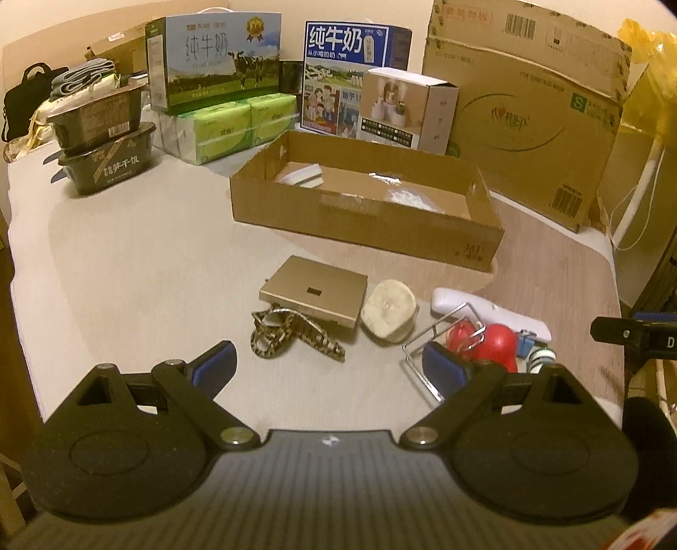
The large cardboard carton @ (525, 106) sits 424 millimeters from the camera.
As the crow flies, the spot at pixel (517, 203) to the patterned hair clip @ (292, 334) is 510 millimeters.
Straight-line distance, the red toy @ (491, 341) to the gold flat box @ (315, 292): 160 millimeters.
The segment joining the spot at pixel (332, 120) and the spot at pixel (420, 238) has a length of 439 millimeters.
The picture puts the gold flat box @ (315, 292) at a depth of 278 millimeters.
Between the small white box @ (408, 110) and the patterned hair clip @ (292, 334), the one more in the foreground is the patterned hair clip.
Seen from the camera, the white remote @ (491, 311) lies at a depth of 289 millimeters.
From the viewpoint of this photo, the cream round plug @ (389, 313) is 264 millimeters away.
